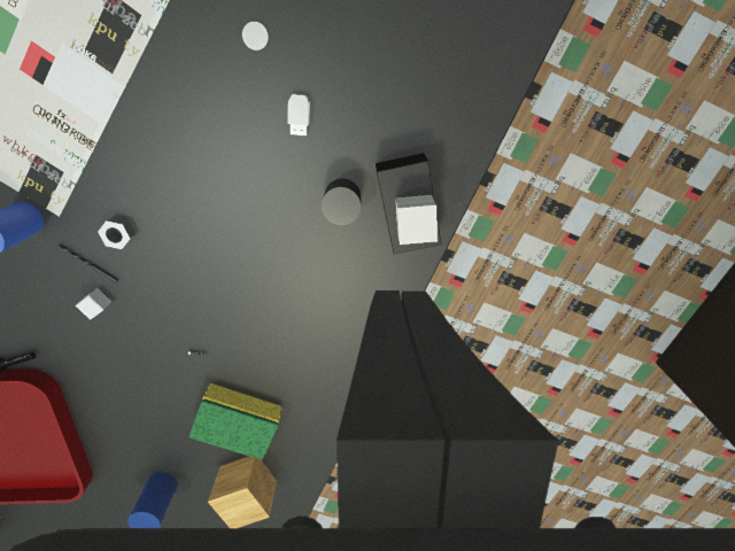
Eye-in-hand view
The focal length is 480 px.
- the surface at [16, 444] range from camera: 58.3 cm
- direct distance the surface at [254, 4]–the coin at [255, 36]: 2.4 cm
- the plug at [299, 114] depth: 41.6 cm
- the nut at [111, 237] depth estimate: 46.7 cm
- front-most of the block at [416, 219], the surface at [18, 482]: the block at [416, 219]
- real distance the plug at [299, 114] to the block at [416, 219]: 13.8 cm
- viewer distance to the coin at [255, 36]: 39.7 cm
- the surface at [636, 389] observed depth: 160.3 cm
